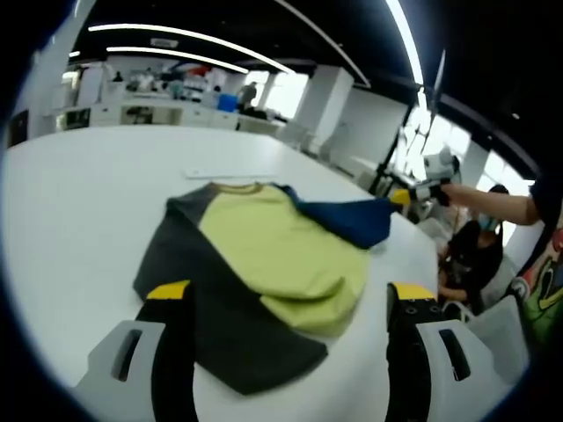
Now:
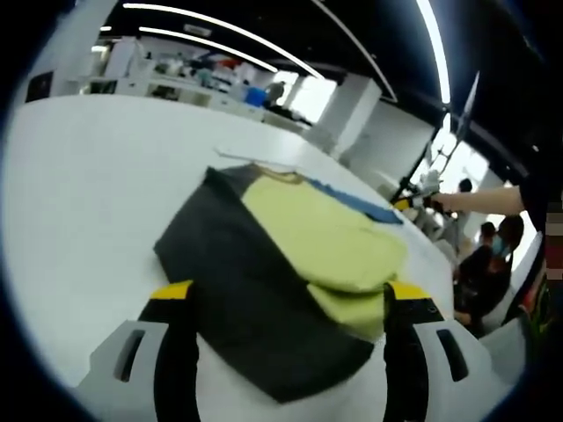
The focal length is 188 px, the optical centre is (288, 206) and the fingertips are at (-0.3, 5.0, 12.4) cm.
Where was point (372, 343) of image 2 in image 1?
[324, 342]
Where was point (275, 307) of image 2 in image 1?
[233, 317]
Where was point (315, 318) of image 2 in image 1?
[272, 325]
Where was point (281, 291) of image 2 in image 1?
[237, 304]
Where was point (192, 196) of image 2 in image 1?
[158, 228]
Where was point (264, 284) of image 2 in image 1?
[221, 300]
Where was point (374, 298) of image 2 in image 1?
[325, 302]
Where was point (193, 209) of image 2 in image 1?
[160, 241]
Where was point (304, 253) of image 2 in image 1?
[255, 268]
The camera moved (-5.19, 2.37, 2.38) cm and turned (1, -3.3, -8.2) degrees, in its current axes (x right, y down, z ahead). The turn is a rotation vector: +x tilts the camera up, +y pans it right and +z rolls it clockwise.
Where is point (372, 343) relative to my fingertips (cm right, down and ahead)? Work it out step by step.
In image 1: (324, 342)
Lens distortion: too large to triangulate
Estimated depth ~ 12.0 cm
Right of the camera ~ 7.4 cm
Down from the camera ~ 12.1 cm
From the fingertips = (right, down, depth) - fingertips = (7.4, 12.1, 12.0) - (-0.3, 5.0, 12.4) = (7.7, 7.1, -0.4) cm
Between the fingers? no
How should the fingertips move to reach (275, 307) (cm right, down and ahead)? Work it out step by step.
In image 1: (233, 317)
Lens distortion: too large to triangulate
Estimated depth ~ 13.2 cm
Right of the camera ~ -1.0 cm
Down from the camera ~ 8.0 cm
From the fingertips = (right, down, depth) - fingertips = (-1.0, 8.0, 13.2) - (-0.3, 5.0, 12.4) = (-0.7, 3.0, 0.8) cm
Between the fingers? no
